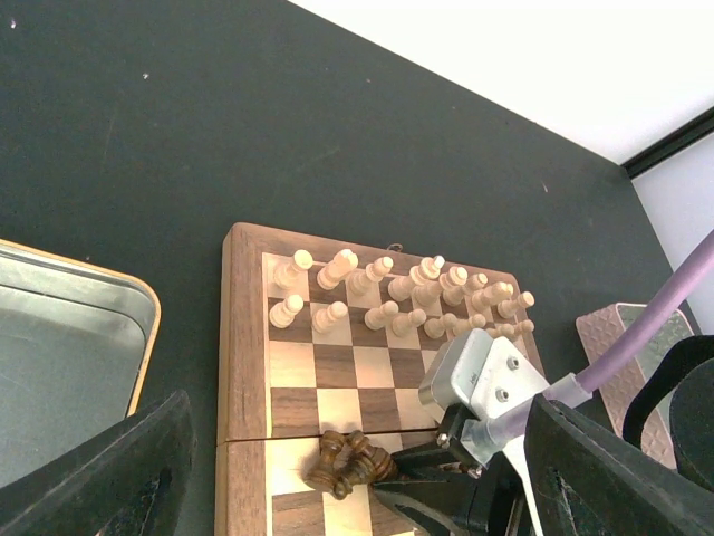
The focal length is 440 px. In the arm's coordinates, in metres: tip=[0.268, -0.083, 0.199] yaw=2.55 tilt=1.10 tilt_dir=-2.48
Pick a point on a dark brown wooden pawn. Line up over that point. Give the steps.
Dark brown wooden pawn: at (320, 479)
Going straight down, the gripper lands at: (174, 491)
Error right in the picture ≈ 0.072 m
Error up in the picture ≈ 0.008 m
Picture right, in the arm's axes = (cos(yaw), sin(yaw)) = (cos(2.55), sin(2.55)) = (-0.830, 0.558)
Picture up, in the arm's axes = (-sin(yaw), cos(yaw)) = (-0.558, -0.830)
Move = error right · picture right + error up · picture up = 0.072 · (-0.830, 0.558) + 0.008 · (-0.558, -0.830) = (-0.064, 0.034) m
Goal = tip + move = (0.268, -0.083) + (-0.064, 0.034) = (0.204, -0.049) m
Length of the move = √((-0.064)² + 0.034²) = 0.072 m
Lined up to begin with (within 0.02 m)? 0.072 ≥ 0.02, so no
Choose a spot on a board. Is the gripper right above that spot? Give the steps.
Board: at (296, 382)
Going straight down, the gripper lands at: (174, 491)
Error right in the picture ≈ 0.054 m
Error up in the picture ≈ 0.063 m
Picture right, in the arm's axes = (cos(yaw), sin(yaw)) = (cos(2.55), sin(2.55)) = (-0.830, 0.558)
Picture up, in the arm's axes = (-sin(yaw), cos(yaw)) = (-0.558, -0.830)
Move = error right · picture right + error up · picture up = 0.054 · (-0.830, 0.558) + 0.063 · (-0.558, -0.830) = (-0.080, -0.022) m
Goal = tip + move = (0.268, -0.083) + (-0.080, -0.022) = (0.188, -0.105) m
Length of the move = √((-0.080)² + (-0.022)²) = 0.083 m
Lined up (within 0.02 m)? 0.083 ≥ 0.02, so no
